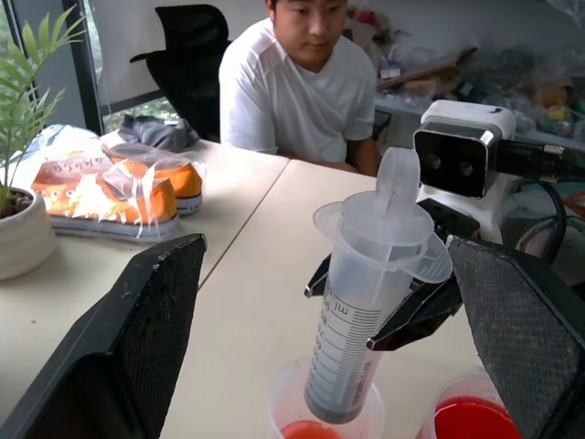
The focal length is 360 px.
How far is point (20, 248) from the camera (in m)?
0.389
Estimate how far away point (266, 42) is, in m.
0.814
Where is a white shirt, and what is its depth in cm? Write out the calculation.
Position in the image: (302, 91)
Endpoints: (220, 78), (373, 104)
Size in pixels = √((373 - 220)² + (104 - 78)²) = 155 px
Real size ≈ 39.5 cm
Distance from the camera = focal length · real size / size in pixels = 360 · 39.5 / 155 = 91.7 cm
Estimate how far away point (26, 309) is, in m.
0.360
